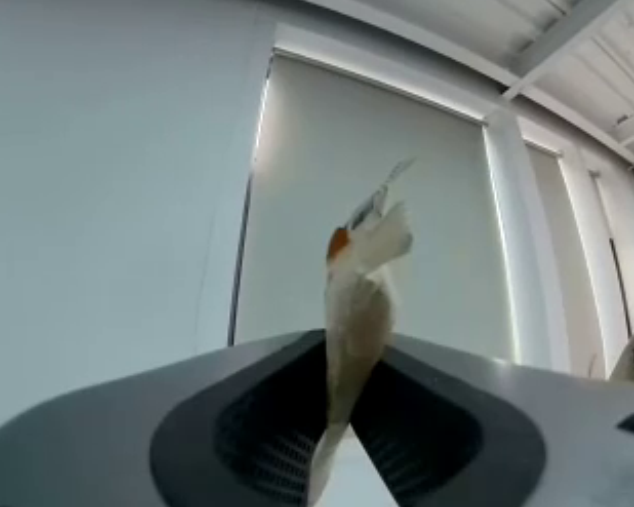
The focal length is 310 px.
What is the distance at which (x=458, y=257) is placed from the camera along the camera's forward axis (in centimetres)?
165.0

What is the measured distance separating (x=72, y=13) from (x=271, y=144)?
3.979ft

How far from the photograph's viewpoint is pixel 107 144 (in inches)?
39.47

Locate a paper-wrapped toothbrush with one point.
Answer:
(355, 306)

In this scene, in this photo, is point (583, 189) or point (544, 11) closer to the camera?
point (544, 11)

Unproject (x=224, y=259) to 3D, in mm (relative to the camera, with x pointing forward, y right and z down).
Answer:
(1089, -324, 27)

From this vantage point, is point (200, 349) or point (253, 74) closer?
point (200, 349)

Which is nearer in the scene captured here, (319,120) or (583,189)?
(319,120)

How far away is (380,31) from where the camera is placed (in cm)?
160.3

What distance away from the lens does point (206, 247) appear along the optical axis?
1.075 m

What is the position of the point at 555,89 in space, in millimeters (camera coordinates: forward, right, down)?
(1984, 2081, -1330)

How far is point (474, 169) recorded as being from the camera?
1874 millimetres

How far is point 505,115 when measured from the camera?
189.2 cm

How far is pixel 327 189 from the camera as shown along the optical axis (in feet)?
4.724

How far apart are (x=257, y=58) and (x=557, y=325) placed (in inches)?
88.33

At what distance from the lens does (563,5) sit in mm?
1242

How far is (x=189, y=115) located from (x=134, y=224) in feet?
1.607

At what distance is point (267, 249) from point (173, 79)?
2.761 ft
